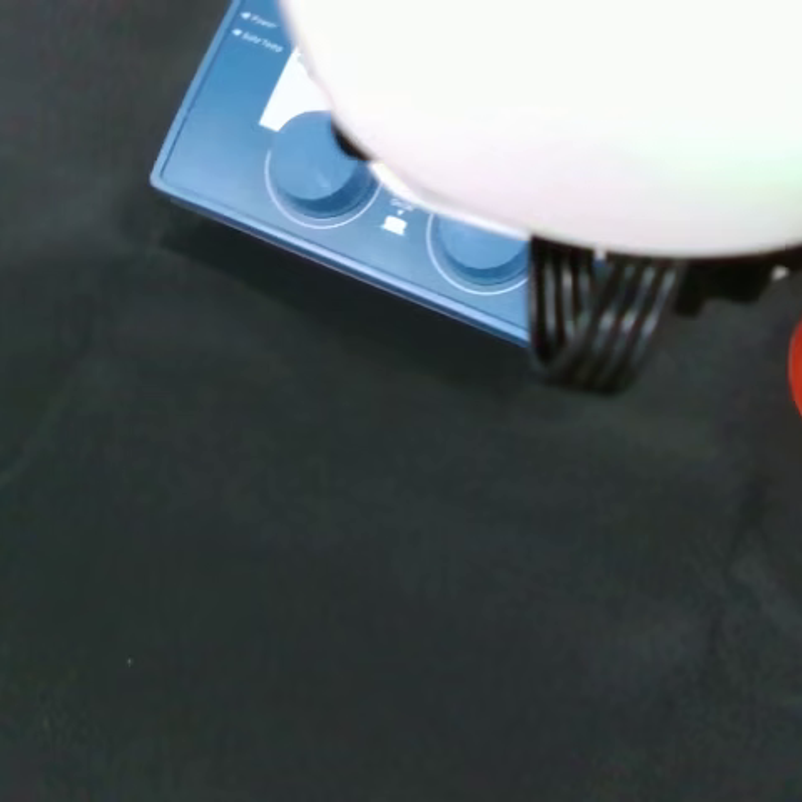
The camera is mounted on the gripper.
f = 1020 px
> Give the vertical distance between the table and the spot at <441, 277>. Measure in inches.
1
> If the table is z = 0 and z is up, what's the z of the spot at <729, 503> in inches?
0
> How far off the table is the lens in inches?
12
